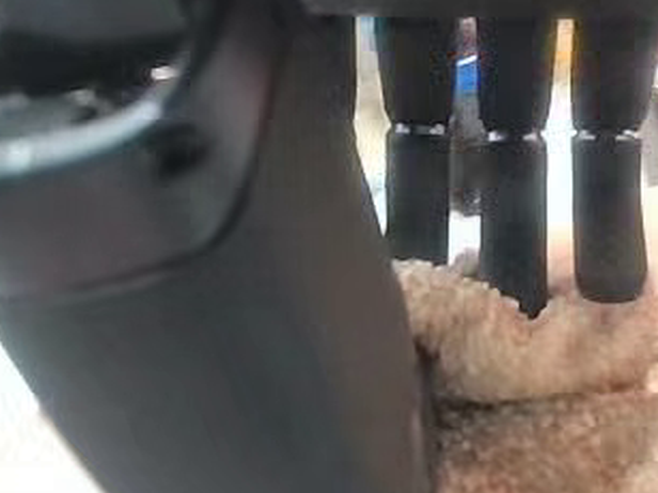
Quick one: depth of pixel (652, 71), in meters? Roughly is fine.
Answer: About 0.10 meters.
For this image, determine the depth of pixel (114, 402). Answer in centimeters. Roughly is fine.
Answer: About 6 centimeters.
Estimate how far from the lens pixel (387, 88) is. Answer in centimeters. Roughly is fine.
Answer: About 13 centimeters.
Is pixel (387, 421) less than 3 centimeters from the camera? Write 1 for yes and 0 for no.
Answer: 0
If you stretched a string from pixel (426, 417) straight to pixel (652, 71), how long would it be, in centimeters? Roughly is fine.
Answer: About 7 centimeters.
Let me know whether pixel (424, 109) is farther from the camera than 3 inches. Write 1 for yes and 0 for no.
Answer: 1
